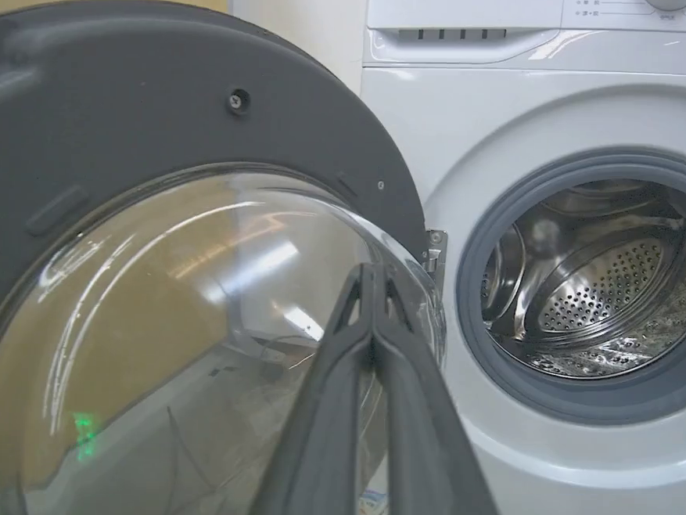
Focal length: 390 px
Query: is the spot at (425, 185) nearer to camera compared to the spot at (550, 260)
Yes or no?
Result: yes
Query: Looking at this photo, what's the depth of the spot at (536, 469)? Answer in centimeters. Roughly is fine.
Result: 48 centimetres
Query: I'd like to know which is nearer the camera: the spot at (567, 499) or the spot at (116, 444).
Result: the spot at (116, 444)
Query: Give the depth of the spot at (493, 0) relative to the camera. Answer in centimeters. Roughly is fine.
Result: 38 centimetres
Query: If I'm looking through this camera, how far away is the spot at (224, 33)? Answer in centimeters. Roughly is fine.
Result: 21 centimetres
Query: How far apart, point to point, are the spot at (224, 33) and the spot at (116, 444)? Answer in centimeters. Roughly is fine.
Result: 22 centimetres
